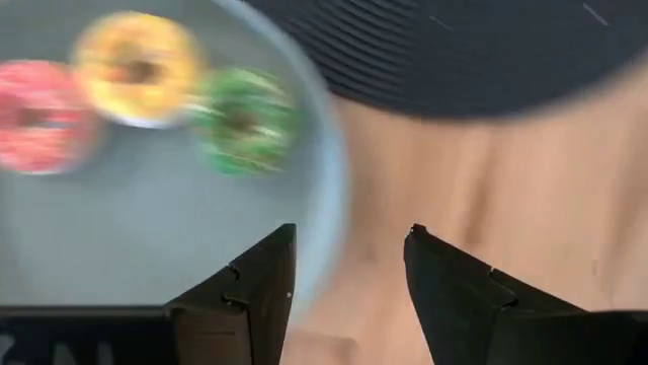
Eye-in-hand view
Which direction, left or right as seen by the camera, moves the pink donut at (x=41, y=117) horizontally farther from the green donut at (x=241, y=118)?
left
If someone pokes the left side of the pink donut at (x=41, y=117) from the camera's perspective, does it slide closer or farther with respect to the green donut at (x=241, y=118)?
closer
